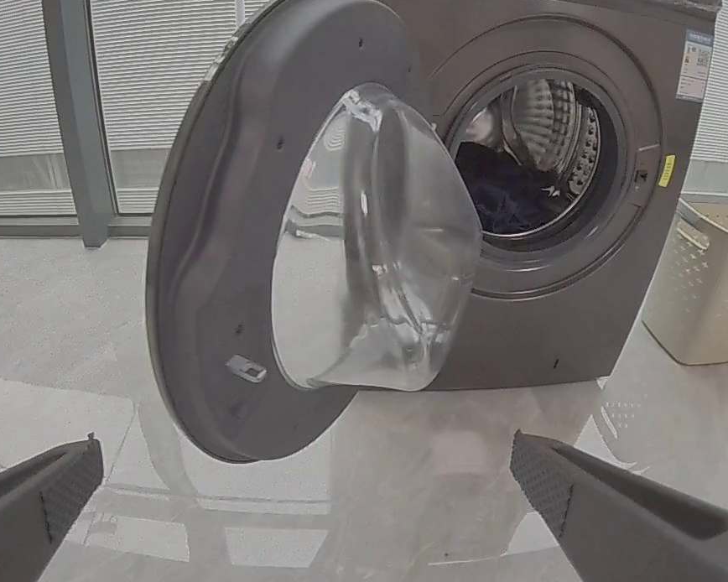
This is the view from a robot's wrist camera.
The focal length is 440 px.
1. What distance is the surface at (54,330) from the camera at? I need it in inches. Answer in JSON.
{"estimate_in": 35.9}
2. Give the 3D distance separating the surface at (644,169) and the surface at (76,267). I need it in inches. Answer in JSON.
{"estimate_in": 56.9}
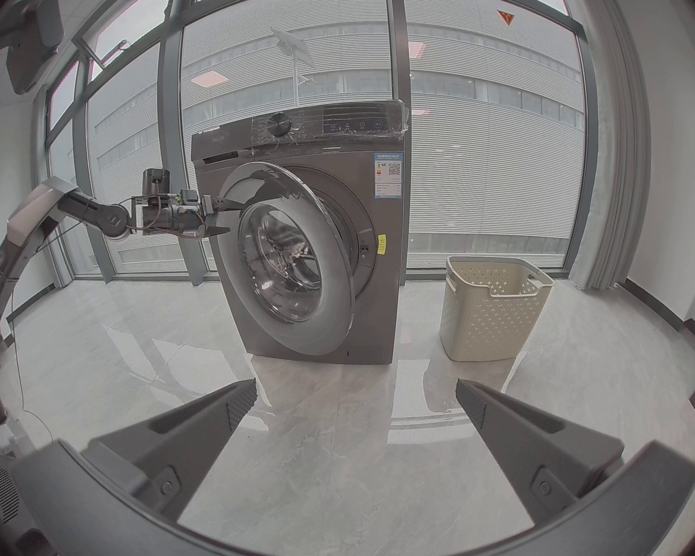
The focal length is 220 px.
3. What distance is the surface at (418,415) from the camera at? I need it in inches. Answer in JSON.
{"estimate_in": 23.1}
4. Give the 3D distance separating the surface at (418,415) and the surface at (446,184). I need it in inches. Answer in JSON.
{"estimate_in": 45.9}
